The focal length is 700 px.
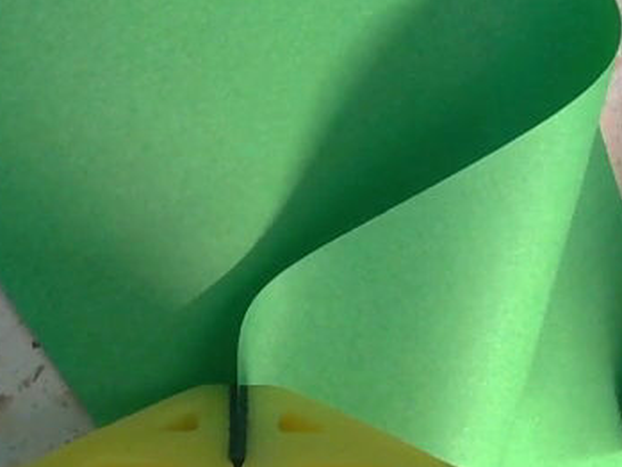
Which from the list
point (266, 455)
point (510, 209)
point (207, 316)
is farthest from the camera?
point (510, 209)

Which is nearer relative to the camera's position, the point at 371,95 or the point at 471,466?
the point at 371,95

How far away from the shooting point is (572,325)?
0.133 meters

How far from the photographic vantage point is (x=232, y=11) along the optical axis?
0.088m

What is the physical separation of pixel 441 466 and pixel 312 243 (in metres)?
0.038

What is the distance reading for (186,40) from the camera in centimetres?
8.5

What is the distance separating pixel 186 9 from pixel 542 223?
2.74 inches

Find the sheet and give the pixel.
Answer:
(196, 11)

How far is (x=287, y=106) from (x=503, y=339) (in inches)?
2.17

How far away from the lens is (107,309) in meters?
0.087

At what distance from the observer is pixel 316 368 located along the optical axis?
4.04 inches

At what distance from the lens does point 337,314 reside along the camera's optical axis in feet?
0.337

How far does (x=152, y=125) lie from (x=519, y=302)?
6.9cm

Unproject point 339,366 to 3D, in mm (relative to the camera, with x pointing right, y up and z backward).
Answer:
(4, -19, -104)

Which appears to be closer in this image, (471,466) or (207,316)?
(207,316)

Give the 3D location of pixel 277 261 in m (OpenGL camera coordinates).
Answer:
(-0.005, -0.004, -0.098)

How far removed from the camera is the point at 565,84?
0.121m

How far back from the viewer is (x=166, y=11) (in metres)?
0.084
